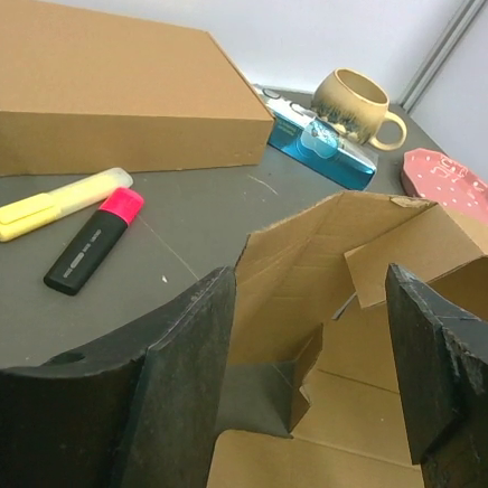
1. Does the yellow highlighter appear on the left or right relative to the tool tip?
left
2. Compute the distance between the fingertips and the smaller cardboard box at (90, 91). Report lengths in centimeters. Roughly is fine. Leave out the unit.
31
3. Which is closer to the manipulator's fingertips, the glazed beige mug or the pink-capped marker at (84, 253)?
pink-capped marker
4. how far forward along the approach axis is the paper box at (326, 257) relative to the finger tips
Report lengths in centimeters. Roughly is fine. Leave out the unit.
6
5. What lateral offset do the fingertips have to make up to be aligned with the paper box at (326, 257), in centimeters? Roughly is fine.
1 right
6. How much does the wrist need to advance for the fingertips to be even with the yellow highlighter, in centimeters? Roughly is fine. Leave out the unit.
12
